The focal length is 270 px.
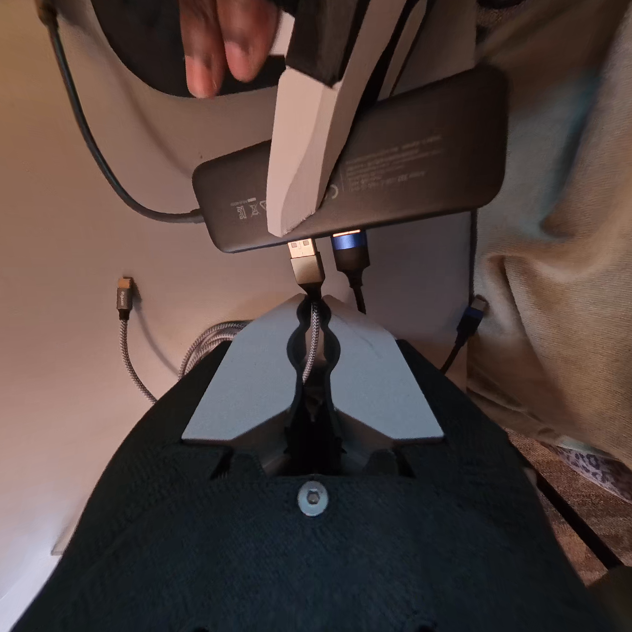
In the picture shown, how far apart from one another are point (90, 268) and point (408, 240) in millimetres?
227

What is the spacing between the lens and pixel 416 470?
58mm

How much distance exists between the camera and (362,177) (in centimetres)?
8.7

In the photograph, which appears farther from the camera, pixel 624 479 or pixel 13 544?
pixel 13 544

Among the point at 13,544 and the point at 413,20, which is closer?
the point at 413,20

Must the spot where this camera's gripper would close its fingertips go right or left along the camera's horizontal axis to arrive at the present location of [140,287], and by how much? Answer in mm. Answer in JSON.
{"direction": "left", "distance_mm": 128}

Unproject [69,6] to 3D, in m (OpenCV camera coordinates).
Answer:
(-0.145, -0.182, 0.156)

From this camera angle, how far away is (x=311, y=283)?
11.6 centimetres

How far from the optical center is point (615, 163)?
11.5 cm

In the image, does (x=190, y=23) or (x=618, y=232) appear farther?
(x=618, y=232)

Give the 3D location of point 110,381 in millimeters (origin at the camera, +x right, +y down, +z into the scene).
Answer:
(-167, 54, 216)

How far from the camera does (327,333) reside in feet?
0.35

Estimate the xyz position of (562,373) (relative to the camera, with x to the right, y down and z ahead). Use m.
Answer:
(0.133, 0.031, 0.144)

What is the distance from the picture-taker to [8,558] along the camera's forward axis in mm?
276

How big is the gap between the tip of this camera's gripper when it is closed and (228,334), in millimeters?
87

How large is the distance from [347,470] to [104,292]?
0.728 feet

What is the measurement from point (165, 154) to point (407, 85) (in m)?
0.15

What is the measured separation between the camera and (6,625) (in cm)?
30.4

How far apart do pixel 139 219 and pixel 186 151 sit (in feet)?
0.18

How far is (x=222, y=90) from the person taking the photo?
0.16 m

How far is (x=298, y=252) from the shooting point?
112 mm

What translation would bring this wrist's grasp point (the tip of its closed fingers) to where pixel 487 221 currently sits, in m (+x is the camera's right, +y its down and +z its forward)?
(0.095, -0.043, 0.003)

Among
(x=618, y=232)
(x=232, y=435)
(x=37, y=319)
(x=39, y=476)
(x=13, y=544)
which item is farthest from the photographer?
(x=13, y=544)

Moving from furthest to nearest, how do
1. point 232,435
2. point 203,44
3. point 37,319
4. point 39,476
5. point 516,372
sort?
1. point 39,476
2. point 37,319
3. point 516,372
4. point 203,44
5. point 232,435

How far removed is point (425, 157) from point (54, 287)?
0.26 metres

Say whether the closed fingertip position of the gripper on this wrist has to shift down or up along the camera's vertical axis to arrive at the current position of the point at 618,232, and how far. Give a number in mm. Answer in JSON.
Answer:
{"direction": "up", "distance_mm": 28}

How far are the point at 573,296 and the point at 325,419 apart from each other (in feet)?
0.51
